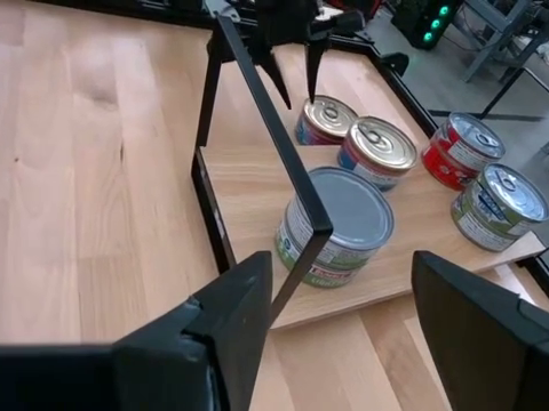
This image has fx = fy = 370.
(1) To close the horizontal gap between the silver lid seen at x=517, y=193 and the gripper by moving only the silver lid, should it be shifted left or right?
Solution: Left.
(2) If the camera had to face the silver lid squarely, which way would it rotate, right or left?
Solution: Right.
